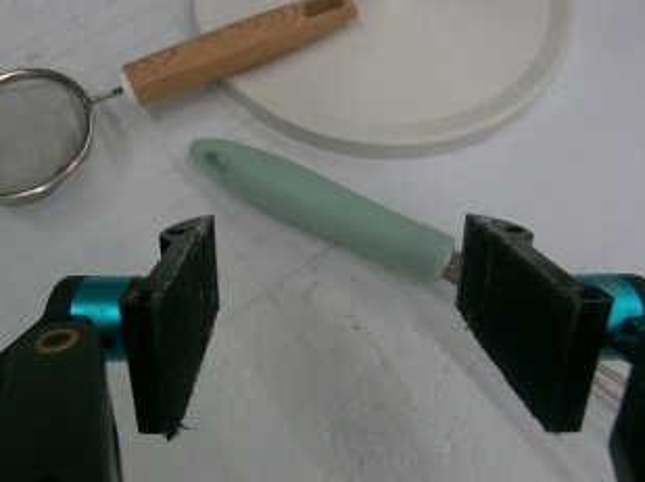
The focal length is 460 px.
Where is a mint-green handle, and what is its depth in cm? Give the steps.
Location: (278, 184)
Endpoints: (190, 148), (448, 261)
Span in the image = √((448 − 190)² + (261 − 148)²) = 282 px
Physical span ≈ 12.5 cm
Depth = focal length × physical span / span in the image = 460 × 12.5 / 282 = 20.4 cm
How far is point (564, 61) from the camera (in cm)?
22.8
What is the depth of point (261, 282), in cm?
20.3
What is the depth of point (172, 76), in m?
0.21
